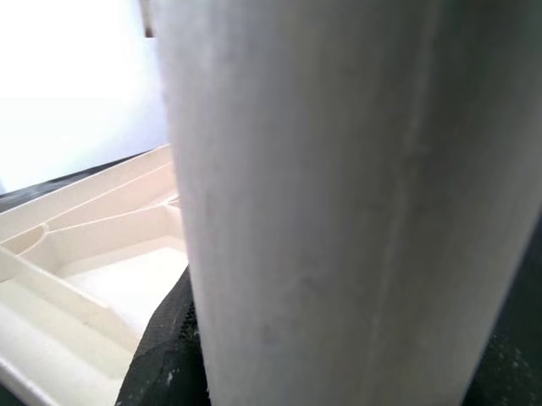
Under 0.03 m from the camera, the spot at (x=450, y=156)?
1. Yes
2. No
2
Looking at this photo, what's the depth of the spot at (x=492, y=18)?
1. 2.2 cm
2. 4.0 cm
2
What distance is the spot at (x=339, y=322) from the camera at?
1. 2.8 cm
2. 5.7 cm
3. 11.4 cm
2
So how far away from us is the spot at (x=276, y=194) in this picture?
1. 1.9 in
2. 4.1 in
1
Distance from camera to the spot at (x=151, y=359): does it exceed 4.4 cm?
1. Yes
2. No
1
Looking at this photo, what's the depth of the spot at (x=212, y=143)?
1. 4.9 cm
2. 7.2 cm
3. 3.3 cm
1
